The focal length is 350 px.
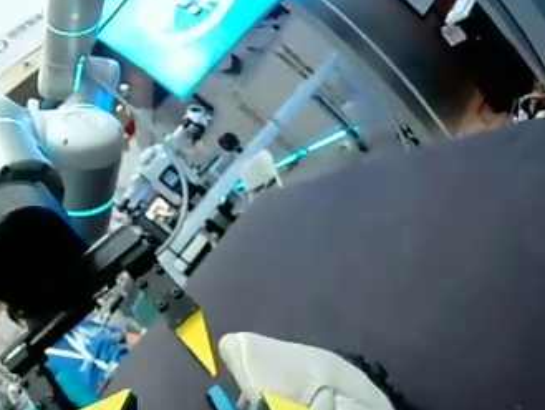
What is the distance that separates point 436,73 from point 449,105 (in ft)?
0.62

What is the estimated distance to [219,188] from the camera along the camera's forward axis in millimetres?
2502

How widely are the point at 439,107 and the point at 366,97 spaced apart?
923 mm

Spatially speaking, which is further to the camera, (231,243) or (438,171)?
(231,243)

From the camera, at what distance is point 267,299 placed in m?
0.45

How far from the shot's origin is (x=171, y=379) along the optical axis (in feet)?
1.60

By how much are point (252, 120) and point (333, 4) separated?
10.420 ft

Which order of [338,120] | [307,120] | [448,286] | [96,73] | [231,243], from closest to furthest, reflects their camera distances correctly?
[448,286]
[96,73]
[231,243]
[338,120]
[307,120]

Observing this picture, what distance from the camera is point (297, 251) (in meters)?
0.49

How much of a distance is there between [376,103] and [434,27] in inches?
40.12

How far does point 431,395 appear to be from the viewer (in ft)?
0.55

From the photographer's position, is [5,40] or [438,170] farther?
[5,40]

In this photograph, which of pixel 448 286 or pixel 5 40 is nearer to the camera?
pixel 448 286

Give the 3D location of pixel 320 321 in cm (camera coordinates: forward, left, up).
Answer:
(31.9, -4.8, -10.8)

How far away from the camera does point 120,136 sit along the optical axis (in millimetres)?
350

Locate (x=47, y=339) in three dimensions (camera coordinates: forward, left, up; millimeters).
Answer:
(184, 147, -86)

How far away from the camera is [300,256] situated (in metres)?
0.47

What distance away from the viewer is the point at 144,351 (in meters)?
0.75

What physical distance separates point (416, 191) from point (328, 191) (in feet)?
0.73

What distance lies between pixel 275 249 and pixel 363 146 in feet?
8.99

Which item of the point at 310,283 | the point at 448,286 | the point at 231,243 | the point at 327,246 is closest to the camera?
the point at 448,286

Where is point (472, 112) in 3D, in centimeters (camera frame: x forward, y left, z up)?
(180.3, -121.4, 58.5)

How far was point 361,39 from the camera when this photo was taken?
1.59 meters
